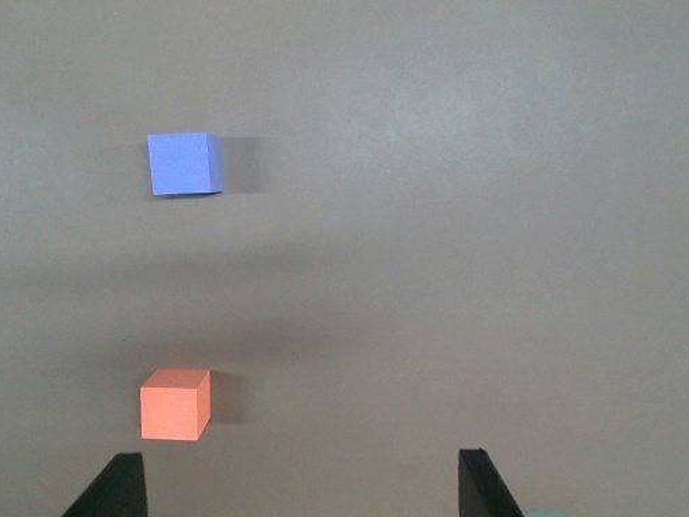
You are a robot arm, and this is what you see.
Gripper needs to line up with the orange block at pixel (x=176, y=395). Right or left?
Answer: left
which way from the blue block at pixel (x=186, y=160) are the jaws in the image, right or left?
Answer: right
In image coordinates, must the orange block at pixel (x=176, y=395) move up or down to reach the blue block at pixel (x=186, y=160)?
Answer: up
